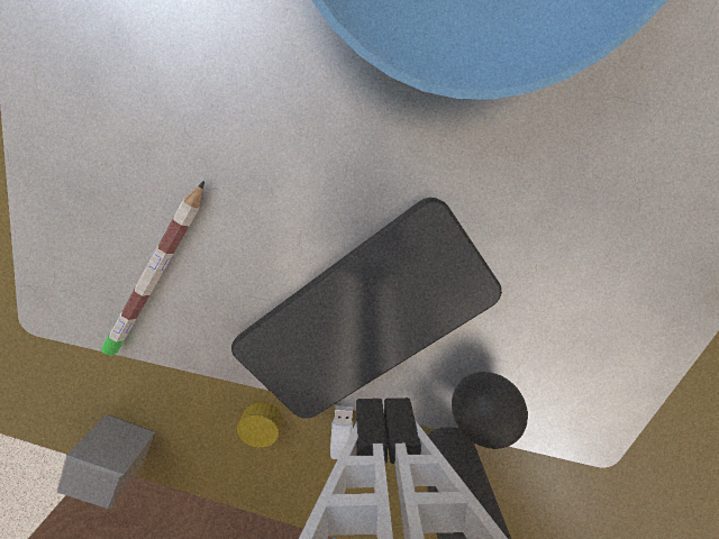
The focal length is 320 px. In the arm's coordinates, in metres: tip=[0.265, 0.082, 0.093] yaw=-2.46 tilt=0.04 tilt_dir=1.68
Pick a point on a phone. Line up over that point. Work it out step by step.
Phone: at (370, 310)
Going straight down, the gripper lands at: (375, 320)
Gap right in the image ≈ -0.004 m
Gap up in the image ≈ 0.006 m
Image right, in the arm's axes = (cos(yaw), sin(yaw)) = (cos(-2.46), sin(-2.46)) = (-0.777, -0.630)
Image up, in the arm's axes = (-sin(yaw), cos(yaw)) = (0.630, -0.777)
Move = gap right × image right + gap up × image up = -0.004 × (-0.777, -0.630) + 0.006 × (0.630, -0.777) = (0.007, -0.002) m
Goal = tip + move = (0.265, 0.082) + (0.007, -0.002) = (0.272, 0.080) m
Distance to move = √(0.007² + (-0.002)²) = 0.007 m
Lined up before moving (within 0.02 m)? 0.007 < 0.02, so yes
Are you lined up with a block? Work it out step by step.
Block: at (105, 462)
Going straight down, the gripper lands at: (375, 320)
Gap right in the image ≈ -0.169 m
Gap up in the image ≈ -0.088 m
Image right, in the arm's axes = (cos(yaw), sin(yaw)) = (cos(-2.46), sin(-2.46)) = (-0.777, -0.630)
Image up, in the arm's axes = (-sin(yaw), cos(yaw)) = (0.630, -0.777)
Move = gap right × image right + gap up × image up = -0.169 × (-0.777, -0.630) + (-0.088) × (0.630, -0.777) = (0.076, 0.175) m
Goal = tip + move = (0.265, 0.082) + (0.076, 0.175) = (0.341, 0.257) m
Distance to move = √(0.076² + 0.175²) = 0.191 m
Lined up (within 0.02 m)? 0.191 ≥ 0.02, so no
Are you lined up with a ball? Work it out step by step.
Ball: at (489, 410)
Going straight down, the gripper lands at: (375, 320)
Gap right in the image ≈ 0.061 m
Gap up in the image ≈ -0.041 m
Image right, in the arm's axes = (cos(yaw), sin(yaw)) = (cos(-2.46), sin(-2.46)) = (-0.777, -0.630)
Image up, in the arm's axes = (-sin(yaw), cos(yaw)) = (0.630, -0.777)
Move = gap right × image right + gap up × image up = 0.061 × (-0.777, -0.630) + (-0.041) × (0.630, -0.777) = (-0.073, -0.007) m
Goal = tip + move = (0.265, 0.082) + (-0.073, -0.007) = (0.192, 0.075) m
Distance to move = √((-0.073)² + (-0.007)²) = 0.073 m
Lined up (within 0.02 m)? 0.073 ≥ 0.02, so no
